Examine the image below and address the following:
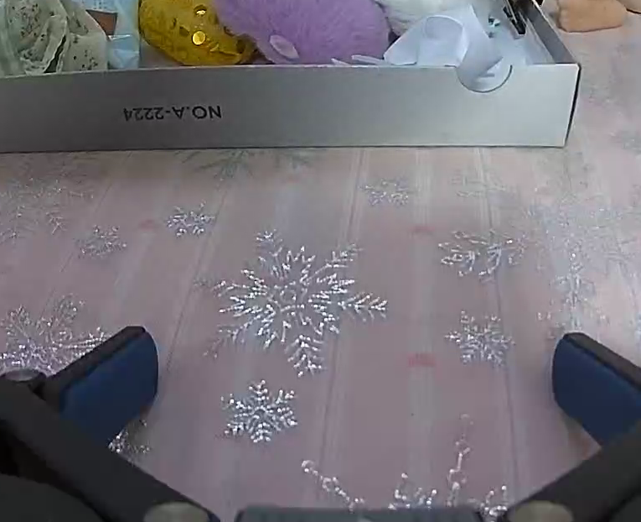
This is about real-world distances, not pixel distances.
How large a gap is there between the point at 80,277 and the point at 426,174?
0.120 metres

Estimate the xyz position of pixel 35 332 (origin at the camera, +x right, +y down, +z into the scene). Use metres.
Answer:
(-0.083, 0.022, 0.169)

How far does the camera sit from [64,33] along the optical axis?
23.8 centimetres

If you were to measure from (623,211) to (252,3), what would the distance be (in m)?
0.166

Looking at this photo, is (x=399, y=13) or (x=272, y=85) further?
(x=399, y=13)

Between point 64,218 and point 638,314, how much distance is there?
188 millimetres

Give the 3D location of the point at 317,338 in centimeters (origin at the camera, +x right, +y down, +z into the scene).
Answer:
(-0.1, 2.1, 16.6)

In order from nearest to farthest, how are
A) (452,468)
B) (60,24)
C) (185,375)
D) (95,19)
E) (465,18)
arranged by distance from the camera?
(452,468)
(185,375)
(465,18)
(60,24)
(95,19)

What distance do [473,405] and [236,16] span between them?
0.182m

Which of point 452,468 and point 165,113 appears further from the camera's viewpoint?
point 165,113

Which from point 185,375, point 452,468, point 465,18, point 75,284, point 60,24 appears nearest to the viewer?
point 452,468

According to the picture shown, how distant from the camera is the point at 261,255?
18.9 cm

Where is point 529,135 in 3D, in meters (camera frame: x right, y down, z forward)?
(0.077, -0.045, 0.218)

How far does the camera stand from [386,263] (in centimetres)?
18.5

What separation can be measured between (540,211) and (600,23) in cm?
18.5

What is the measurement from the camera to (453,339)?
0.163m

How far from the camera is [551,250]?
0.610ft

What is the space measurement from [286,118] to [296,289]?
0.230 feet

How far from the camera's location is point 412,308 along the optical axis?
0.172 meters

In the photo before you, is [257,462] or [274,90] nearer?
[257,462]

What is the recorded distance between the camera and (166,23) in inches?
10.37

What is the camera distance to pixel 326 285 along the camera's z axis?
17.9 cm

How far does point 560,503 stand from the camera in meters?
0.065
